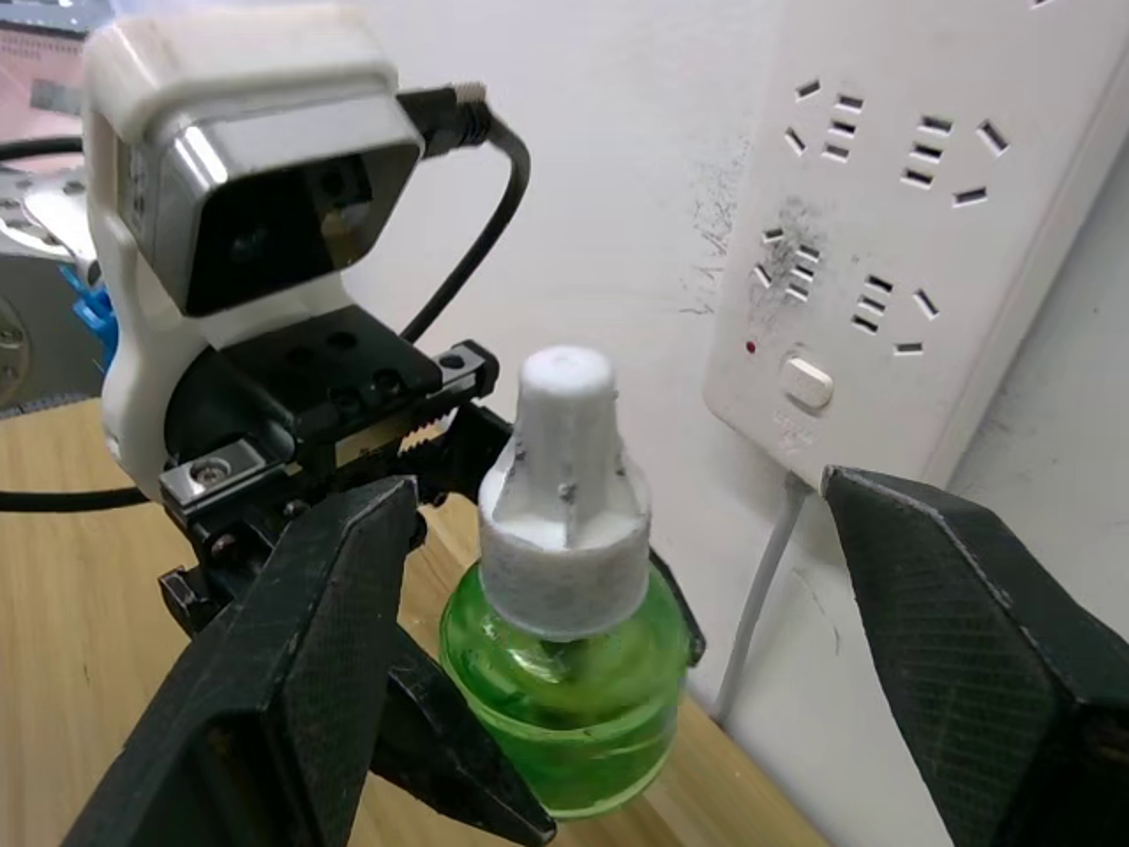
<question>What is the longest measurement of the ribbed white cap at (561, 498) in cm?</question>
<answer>I make the ribbed white cap at (561, 498) about 5.1 centimeters.</answer>
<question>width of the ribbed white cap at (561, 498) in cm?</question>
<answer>I'd say 2.9 centimeters.</answer>
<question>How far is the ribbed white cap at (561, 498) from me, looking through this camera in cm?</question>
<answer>Around 11.1 centimeters.</answer>
